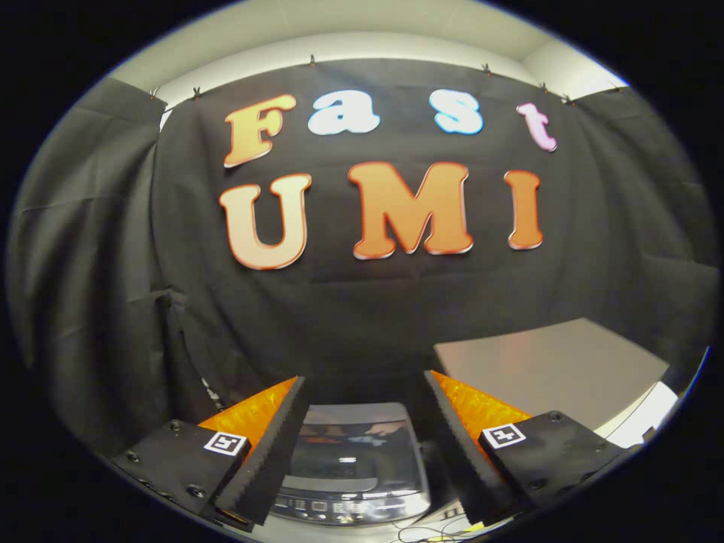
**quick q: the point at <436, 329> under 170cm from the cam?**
yes

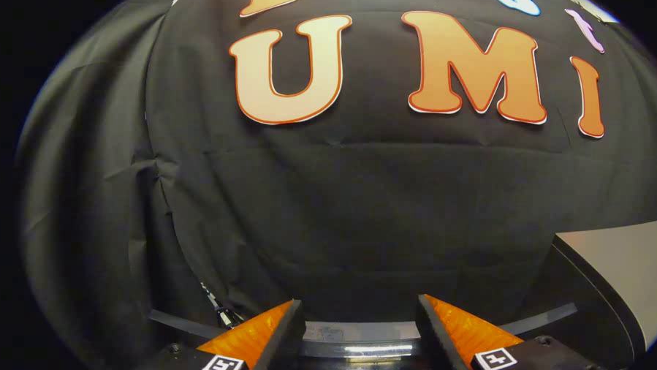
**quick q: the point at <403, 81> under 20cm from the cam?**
no

